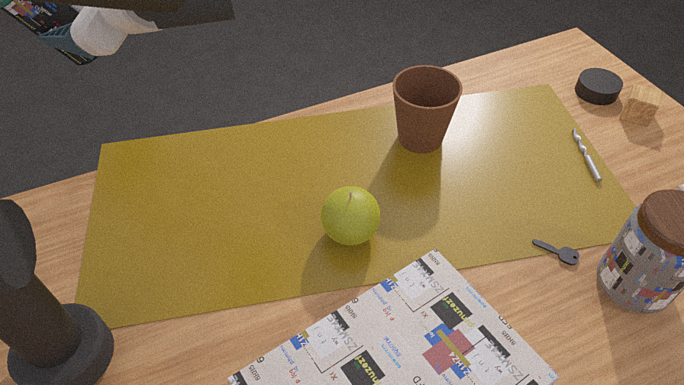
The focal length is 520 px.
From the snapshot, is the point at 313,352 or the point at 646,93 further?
the point at 646,93

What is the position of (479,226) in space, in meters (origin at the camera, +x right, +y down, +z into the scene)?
(0.153, 0.038, 0.579)

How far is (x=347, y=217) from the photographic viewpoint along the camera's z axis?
523 millimetres

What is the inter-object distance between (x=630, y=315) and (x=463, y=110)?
32.7cm

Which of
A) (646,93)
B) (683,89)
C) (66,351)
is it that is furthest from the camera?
(683,89)

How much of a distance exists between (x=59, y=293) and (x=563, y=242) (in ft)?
1.757

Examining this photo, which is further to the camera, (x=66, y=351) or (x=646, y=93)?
(x=646, y=93)

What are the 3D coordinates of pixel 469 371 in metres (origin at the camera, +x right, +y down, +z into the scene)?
(0.112, 0.157, 0.452)

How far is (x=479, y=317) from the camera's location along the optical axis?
19.12 inches

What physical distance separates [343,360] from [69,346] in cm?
23.7

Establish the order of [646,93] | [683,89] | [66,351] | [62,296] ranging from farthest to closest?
[683,89] → [646,93] → [62,296] → [66,351]

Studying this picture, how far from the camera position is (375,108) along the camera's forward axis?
712 mm

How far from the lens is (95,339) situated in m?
0.462

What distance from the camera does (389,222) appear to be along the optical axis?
58.4 cm

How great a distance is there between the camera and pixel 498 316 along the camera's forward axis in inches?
19.12

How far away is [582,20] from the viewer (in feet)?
7.528

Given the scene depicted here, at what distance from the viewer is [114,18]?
0.501m

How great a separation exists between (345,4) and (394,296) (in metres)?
2.151

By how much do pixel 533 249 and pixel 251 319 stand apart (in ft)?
1.007

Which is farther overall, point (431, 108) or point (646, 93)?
point (646, 93)

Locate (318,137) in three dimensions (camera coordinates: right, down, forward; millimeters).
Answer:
(-30, -71, 676)

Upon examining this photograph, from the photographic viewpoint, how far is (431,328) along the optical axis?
0.479 metres

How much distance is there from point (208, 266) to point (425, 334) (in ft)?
0.779
